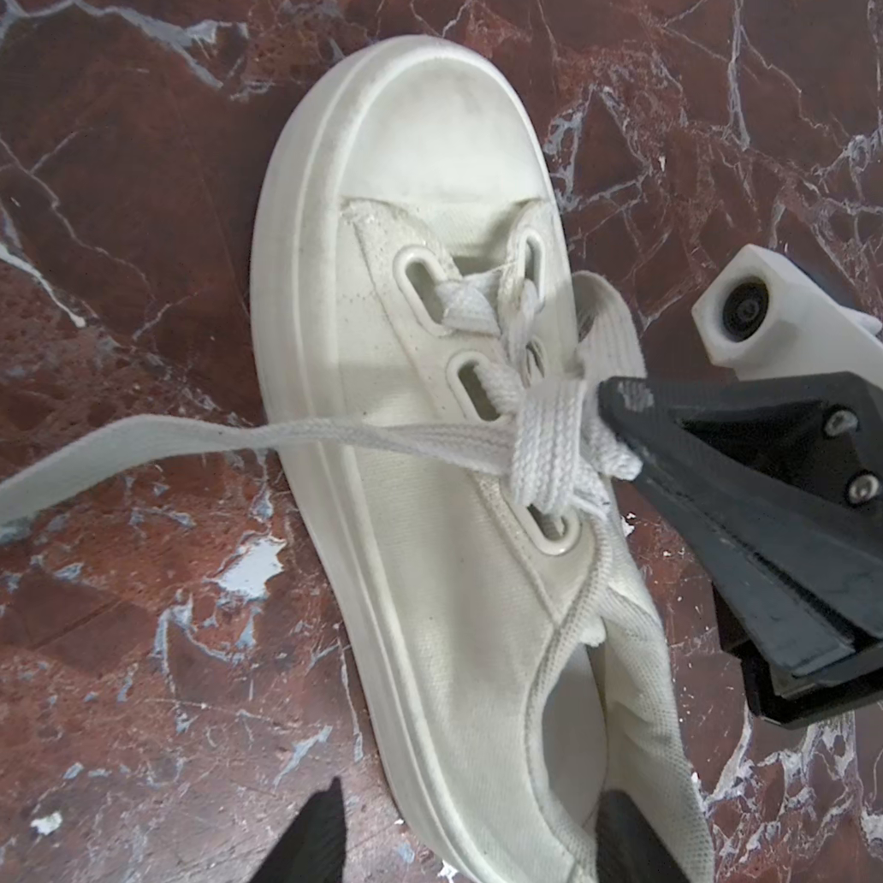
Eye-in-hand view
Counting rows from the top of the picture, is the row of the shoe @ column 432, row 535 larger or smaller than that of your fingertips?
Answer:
The row number is smaller for the shoe @ column 432, row 535.
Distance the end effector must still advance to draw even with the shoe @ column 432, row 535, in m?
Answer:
Around 0.067 metres to go.
